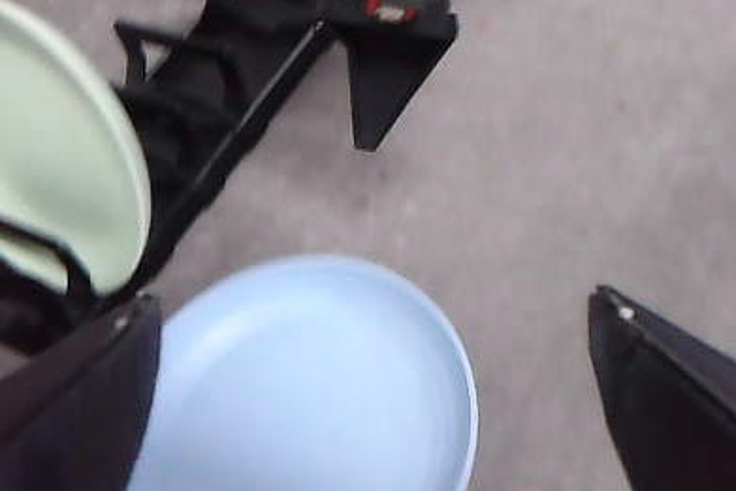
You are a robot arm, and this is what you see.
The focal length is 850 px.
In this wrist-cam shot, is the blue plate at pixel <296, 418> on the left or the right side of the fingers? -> The answer is left.
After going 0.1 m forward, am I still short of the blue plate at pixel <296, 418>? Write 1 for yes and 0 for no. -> 1
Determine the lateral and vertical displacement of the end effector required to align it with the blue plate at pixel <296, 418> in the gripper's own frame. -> It's 0.044 m left and 0.230 m down.
